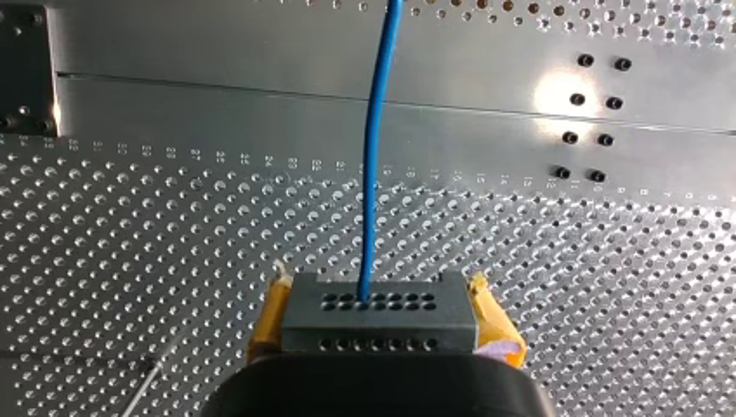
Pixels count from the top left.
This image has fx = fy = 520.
**Question:** Report the depth value at the surface at 657,351. Roughly is fine.
**Answer:** approx. 0.50 m

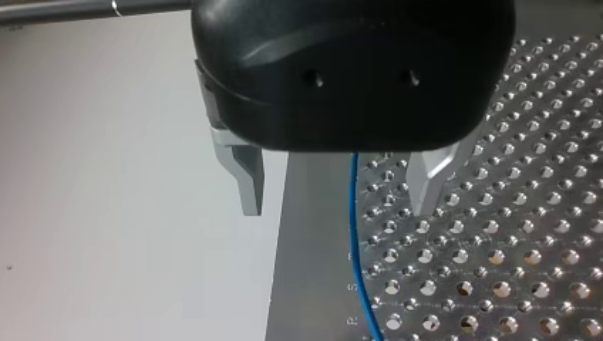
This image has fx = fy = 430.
**Question:** Report the depth value at the surface at 251,259. Roughly is fine.
**Answer:** approx. 0.30 m

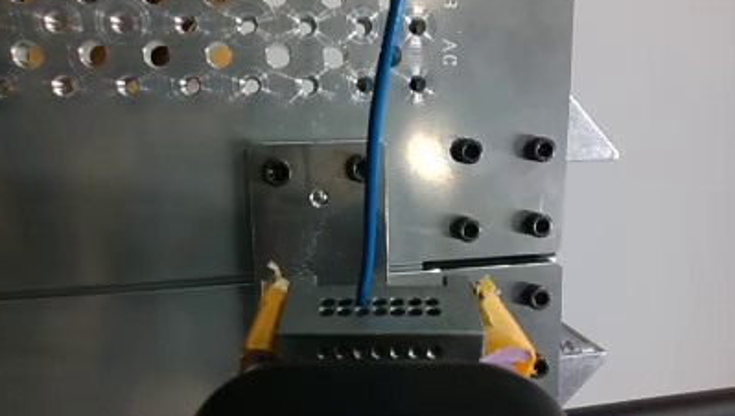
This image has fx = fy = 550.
**Question:** Report the depth value at the surface at 374,13. Roughly is fine.
**Answer:** approx. 0.20 m

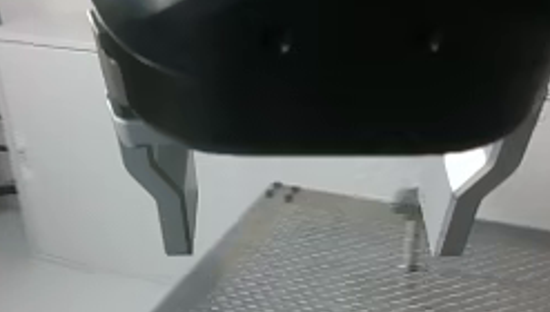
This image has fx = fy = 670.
**Question:** Report the depth value at the surface at 101,190. Roughly is fine.
**Answer:** approx. 1.87 m

